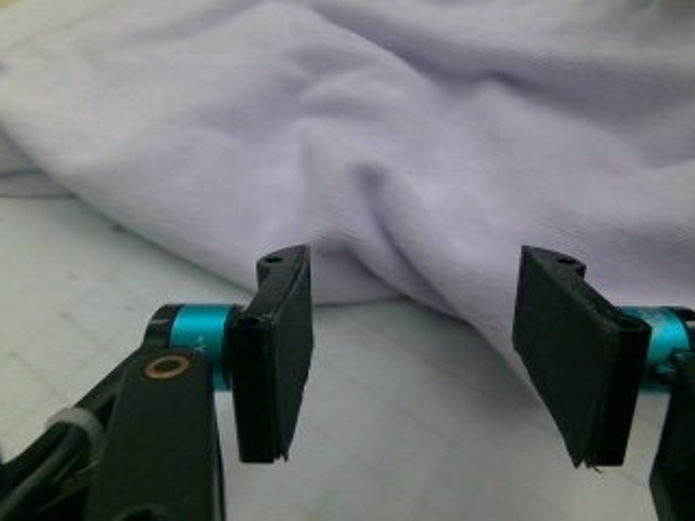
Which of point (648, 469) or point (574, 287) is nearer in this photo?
point (574, 287)

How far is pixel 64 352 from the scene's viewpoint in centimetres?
16.9

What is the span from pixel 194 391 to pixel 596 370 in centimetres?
6.0

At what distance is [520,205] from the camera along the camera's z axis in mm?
193

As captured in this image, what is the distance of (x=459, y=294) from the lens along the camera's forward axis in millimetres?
152

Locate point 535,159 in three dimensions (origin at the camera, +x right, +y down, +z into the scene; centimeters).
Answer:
(8.5, -4.6, 20.8)

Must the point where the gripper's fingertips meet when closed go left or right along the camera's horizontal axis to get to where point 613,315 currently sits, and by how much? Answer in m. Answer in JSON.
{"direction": "right", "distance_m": 0.028}

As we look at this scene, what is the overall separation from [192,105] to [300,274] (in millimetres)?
174

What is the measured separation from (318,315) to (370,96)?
0.126m

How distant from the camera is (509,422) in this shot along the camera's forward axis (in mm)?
146

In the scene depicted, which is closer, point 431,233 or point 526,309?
point 526,309

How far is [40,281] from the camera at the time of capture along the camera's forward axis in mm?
189

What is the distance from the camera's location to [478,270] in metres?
0.155

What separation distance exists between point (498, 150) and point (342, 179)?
80mm

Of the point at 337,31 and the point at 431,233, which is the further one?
the point at 337,31

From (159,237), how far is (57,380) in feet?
0.209

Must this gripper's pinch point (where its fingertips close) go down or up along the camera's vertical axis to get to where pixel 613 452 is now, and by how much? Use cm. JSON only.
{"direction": "down", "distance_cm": 2.3}

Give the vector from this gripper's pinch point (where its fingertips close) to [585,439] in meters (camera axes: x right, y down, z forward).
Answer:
(0.024, 0.022, -0.039)

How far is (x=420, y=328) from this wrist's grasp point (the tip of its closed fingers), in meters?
0.059

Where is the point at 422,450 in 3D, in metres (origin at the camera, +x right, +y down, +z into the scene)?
(0.023, 0.058, 0.142)

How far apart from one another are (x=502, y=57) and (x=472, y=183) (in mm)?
81

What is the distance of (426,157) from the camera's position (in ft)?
0.718

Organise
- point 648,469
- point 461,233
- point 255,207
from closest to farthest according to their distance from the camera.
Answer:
point 648,469
point 461,233
point 255,207

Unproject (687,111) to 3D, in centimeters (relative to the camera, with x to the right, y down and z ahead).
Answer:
(15.5, -6.8, 20.6)

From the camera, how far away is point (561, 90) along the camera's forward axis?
22.8 cm

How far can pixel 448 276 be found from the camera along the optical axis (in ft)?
0.511

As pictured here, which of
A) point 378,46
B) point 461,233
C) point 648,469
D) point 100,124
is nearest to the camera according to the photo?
point 648,469
